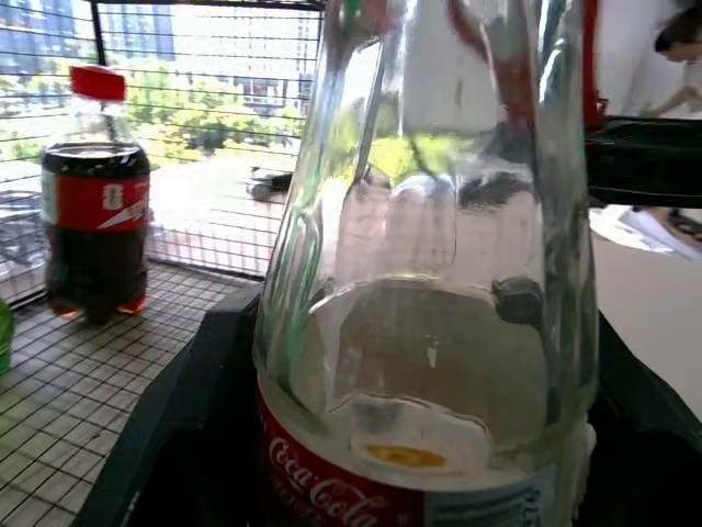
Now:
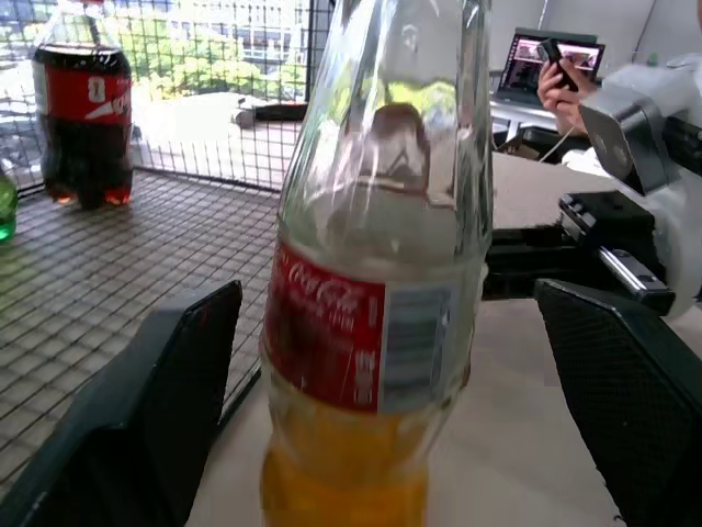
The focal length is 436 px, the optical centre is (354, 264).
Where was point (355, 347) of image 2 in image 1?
moved
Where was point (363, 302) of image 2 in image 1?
moved
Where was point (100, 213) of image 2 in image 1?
[108, 329]
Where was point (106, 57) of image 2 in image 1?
[124, 158]
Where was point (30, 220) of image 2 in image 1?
[27, 345]
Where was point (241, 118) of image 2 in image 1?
[256, 192]
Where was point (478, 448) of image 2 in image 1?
out of view
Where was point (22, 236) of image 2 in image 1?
[17, 372]
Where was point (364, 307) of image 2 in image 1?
moved
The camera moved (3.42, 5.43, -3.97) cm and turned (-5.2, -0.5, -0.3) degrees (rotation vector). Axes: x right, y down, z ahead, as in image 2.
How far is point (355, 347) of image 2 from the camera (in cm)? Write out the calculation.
Same point in image 1: it moved, so can't triangulate
Estimated depth ≈ 8.8 cm
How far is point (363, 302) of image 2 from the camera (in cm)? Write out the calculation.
Same point in image 1: it moved, so can't triangulate
Estimated depth ≈ 8.5 cm
